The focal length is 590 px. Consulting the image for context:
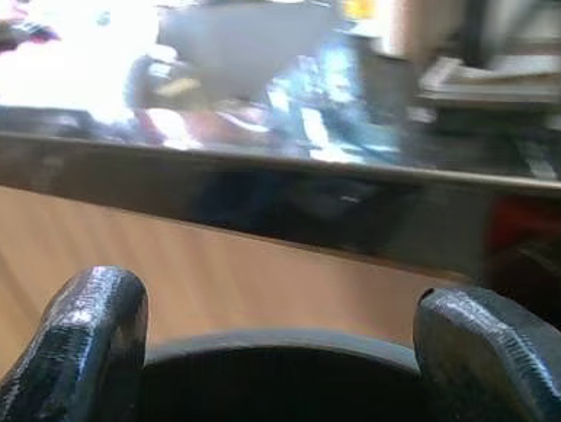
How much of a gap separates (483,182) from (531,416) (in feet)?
1.206

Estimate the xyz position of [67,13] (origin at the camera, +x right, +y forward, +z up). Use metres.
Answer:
(-0.367, 1.010, 0.339)

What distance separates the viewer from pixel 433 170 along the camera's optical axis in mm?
435

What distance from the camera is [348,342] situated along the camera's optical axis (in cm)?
22.8

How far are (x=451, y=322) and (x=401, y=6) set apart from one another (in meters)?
0.365

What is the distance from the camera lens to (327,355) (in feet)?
0.769

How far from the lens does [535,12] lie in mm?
406

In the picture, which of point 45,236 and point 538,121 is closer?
point 538,121

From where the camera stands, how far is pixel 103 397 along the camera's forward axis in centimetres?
6.6

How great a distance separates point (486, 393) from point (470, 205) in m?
0.373

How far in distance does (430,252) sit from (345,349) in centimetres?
27.7

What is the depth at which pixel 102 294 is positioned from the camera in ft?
0.263

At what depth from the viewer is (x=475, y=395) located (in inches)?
3.19

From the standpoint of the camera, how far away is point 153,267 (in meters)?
0.773

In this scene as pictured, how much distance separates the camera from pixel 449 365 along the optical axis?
0.298ft

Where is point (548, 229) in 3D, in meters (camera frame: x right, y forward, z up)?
(0.177, 0.409, -0.013)

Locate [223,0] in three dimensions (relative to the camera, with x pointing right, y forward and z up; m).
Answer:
(-0.093, 0.955, 0.333)

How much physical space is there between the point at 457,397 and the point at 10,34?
3.575 ft
